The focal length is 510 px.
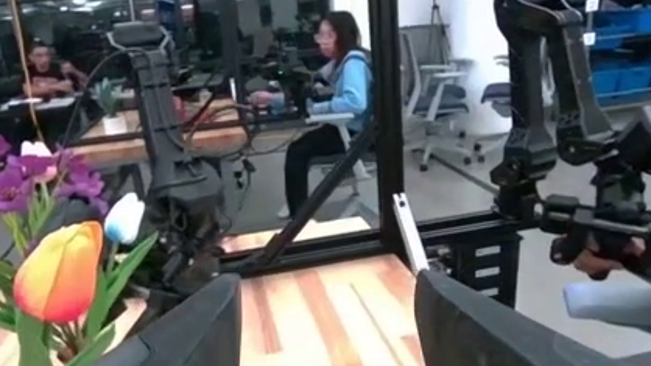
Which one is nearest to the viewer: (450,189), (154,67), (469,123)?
(154,67)

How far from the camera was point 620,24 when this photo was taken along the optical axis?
4556mm

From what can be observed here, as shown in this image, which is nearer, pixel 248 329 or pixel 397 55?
pixel 248 329

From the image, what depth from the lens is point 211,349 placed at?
75 mm

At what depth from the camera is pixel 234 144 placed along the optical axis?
198.2 cm

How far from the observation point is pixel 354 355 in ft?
2.017

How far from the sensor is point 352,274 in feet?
2.669

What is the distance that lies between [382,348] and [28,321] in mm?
485

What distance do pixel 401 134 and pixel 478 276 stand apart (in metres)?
0.305

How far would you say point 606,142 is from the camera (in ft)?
2.389

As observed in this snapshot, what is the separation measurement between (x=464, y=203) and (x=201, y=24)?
2.223 metres

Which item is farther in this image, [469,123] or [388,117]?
[469,123]

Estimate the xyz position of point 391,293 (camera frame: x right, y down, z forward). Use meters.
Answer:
(0.097, 0.165, 0.753)

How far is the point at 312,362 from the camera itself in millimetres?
608

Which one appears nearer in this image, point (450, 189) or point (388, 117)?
point (388, 117)

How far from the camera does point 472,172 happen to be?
12.729 ft

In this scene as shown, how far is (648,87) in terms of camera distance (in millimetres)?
4811

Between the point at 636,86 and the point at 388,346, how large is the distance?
5087mm

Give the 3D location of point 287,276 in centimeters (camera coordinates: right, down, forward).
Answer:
(-6.4, 15.4, 82.1)

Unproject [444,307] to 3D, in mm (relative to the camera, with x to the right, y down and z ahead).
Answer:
(21, 22, 91)

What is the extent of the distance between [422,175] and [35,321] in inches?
148.40

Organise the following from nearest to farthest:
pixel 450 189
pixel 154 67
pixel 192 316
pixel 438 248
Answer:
1. pixel 192 316
2. pixel 154 67
3. pixel 438 248
4. pixel 450 189

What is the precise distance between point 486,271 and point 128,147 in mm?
1495
